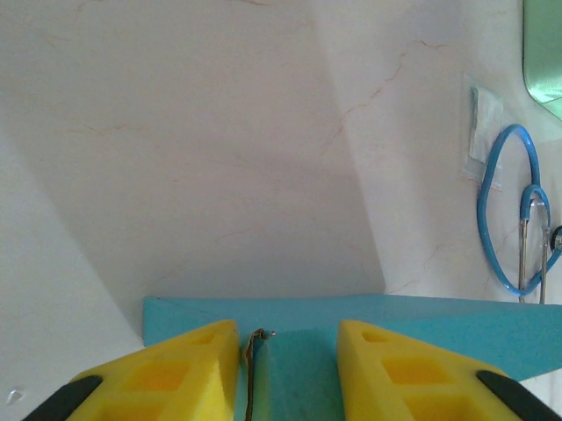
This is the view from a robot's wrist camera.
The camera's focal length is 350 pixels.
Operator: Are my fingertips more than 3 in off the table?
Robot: Yes.
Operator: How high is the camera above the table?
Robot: Approximately 8.2 in.
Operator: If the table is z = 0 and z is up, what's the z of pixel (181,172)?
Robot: Approximately 0.0 in.
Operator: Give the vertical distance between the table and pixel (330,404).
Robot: Approximately 5.6 in.
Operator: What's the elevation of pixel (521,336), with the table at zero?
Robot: Approximately 5.3 in.
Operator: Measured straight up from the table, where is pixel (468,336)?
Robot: Approximately 5.2 in.
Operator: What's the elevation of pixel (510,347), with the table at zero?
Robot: Approximately 5.3 in.
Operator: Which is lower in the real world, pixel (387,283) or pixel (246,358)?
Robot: Pixel (387,283).
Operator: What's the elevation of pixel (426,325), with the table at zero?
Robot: Approximately 5.1 in.
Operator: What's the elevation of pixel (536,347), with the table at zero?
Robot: Approximately 5.4 in.
